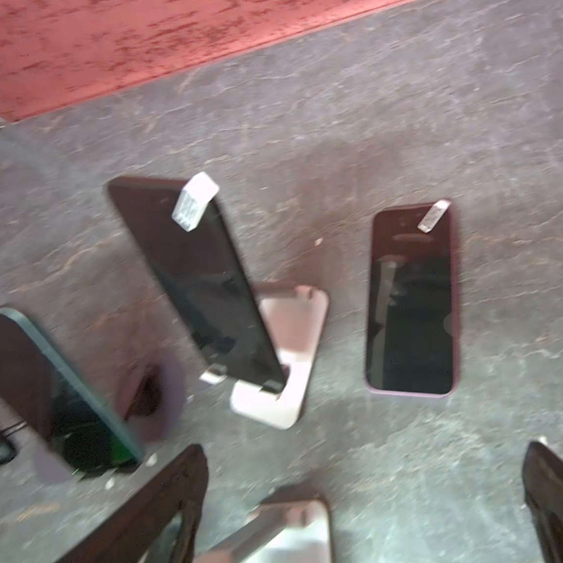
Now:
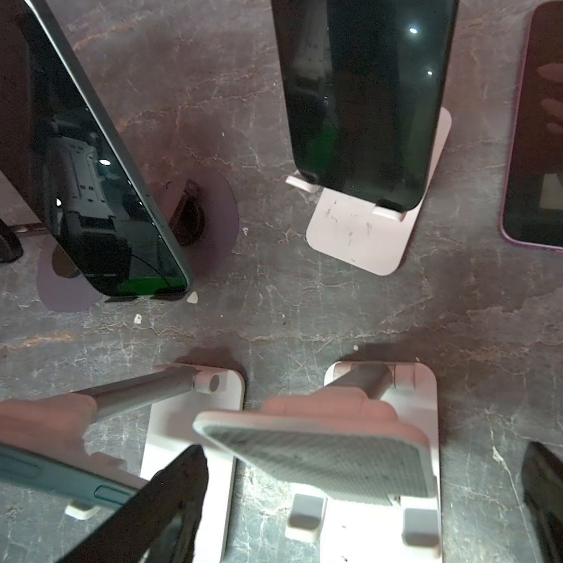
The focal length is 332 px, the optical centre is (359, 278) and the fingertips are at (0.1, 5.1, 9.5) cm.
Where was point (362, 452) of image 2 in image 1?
out of view
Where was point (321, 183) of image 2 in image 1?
[227, 373]
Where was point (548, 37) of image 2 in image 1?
[383, 236]
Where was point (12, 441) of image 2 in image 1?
out of view
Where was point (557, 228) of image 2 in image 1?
[401, 377]
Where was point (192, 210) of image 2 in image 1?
[151, 386]
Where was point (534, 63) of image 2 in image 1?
[376, 255]
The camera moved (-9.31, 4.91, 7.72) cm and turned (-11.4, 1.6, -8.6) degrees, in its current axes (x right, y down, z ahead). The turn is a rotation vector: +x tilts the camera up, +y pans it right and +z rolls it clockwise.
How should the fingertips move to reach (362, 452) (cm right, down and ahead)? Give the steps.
In image 1: out of view, so can't triangulate
Estimated depth ≈ 9.1 cm
Right of the camera ≈ 0.1 cm
Down from the camera ≈ 4.5 cm
Offset = (right, down, depth) - fingertips = (0.1, 4.5, 9.1) - (0.1, 5.1, 9.5) = (0.0, -0.6, -0.4) cm
Is that point where the fingertips would close? yes
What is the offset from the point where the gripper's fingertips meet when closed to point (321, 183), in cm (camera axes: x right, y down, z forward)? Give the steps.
In image 1: (227, 373)
Lens distortion: small
With the camera's turn undone = (227, 373) rotated by (11.4, -1.6, 8.6) degrees = (213, 285)
Shift in x = 213 - 321 = -108 px
Pixels from centre = 213 - 359 = -146 px
Depth = (focal length × move right - pixels from centre × move ahead) / shift = (332 × (-9.31) - (-146) × 7.72) / (-108) = (-3090.92 - (-1127.12)) / (-108) = -1963.8 / (-108) = 18.2 cm
Right of the camera ≈ -2.1 cm
Down from the camera ≈ -4.8 cm
Offset = (right, down, depth) - fingertips = (-2.1, -4.8, 18.2) - (0.1, 5.1, 9.5) = (-2.2, -9.9, 8.7) cm
Is that point where the fingertips would close? no
